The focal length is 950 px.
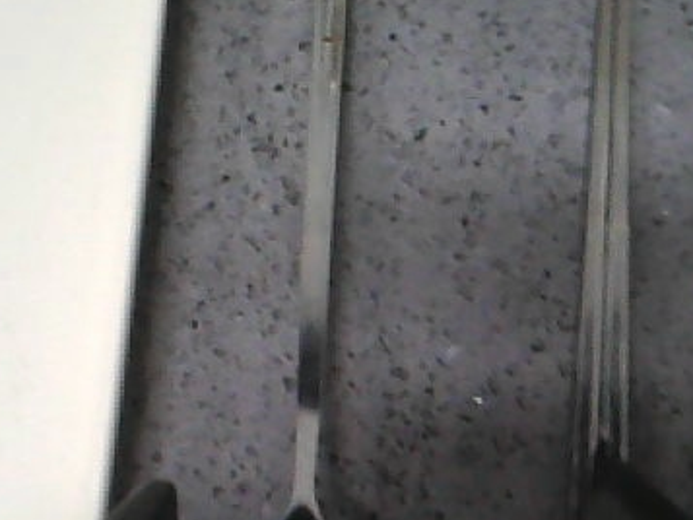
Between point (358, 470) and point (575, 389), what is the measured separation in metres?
0.05

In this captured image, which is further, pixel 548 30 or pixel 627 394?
pixel 548 30

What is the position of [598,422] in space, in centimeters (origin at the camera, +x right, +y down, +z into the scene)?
(5.5, 3.6, 20.8)

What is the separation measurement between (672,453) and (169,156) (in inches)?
5.20

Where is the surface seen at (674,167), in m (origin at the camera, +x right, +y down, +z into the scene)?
(0.077, -0.022, 0.223)

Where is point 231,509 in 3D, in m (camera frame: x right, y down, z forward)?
(-0.025, 0.054, 0.206)

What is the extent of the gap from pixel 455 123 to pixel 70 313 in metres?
0.10

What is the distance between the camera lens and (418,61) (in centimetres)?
23.1

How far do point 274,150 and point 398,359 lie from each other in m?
0.06

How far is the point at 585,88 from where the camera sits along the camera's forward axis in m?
0.23

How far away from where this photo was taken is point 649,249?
218 millimetres

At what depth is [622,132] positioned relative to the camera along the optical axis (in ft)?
0.73

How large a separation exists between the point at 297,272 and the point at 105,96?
6.2cm

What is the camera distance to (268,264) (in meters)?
0.22

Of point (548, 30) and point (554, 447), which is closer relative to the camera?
point (554, 447)

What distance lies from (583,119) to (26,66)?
0.13m

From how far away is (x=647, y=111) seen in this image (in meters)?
0.23

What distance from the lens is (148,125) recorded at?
0.711 ft

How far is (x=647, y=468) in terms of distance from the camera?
20.7cm

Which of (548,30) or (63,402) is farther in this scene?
(548,30)

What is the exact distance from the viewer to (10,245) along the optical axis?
220mm
